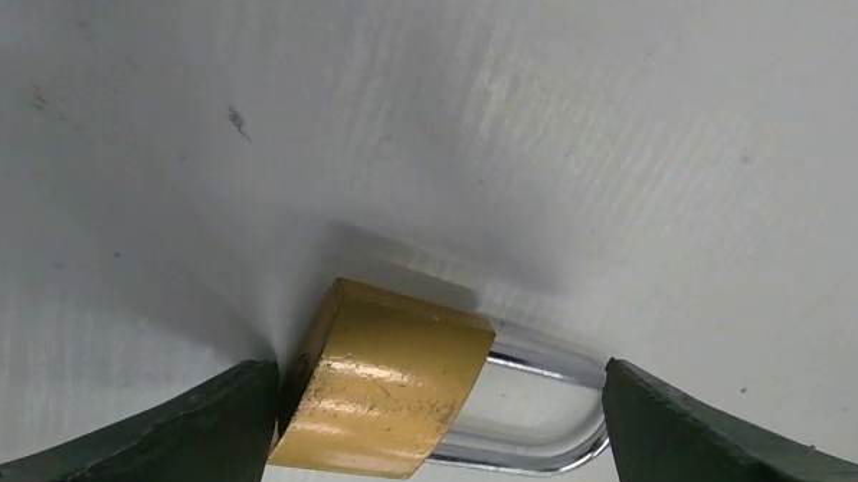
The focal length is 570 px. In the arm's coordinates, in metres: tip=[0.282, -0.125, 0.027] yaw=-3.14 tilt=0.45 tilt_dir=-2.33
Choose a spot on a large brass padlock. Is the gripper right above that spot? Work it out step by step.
Large brass padlock: at (386, 383)
Where the gripper would land: (437, 368)
Offset right in the picture ≈ -0.015 m
Offset up in the picture ≈ 0.004 m
Picture right, in the arm's axes = (cos(yaw), sin(yaw)) = (cos(-3.14), sin(-3.14)) = (-1.000, -0.002)
Picture up, in the arm's axes = (-sin(yaw), cos(yaw)) = (0.002, -1.000)
Move = offset right × picture right + offset up × picture up = -0.015 × (-1.000, -0.002) + 0.004 × (0.002, -1.000) = (0.015, -0.004) m
Goal = tip + move = (0.282, -0.125) + (0.015, -0.004) = (0.297, -0.129) m
Distance to move = √(0.015² + (-0.004)²) = 0.016 m
Lined up (within 0.02 m)? 0.016 < 0.02, so yes
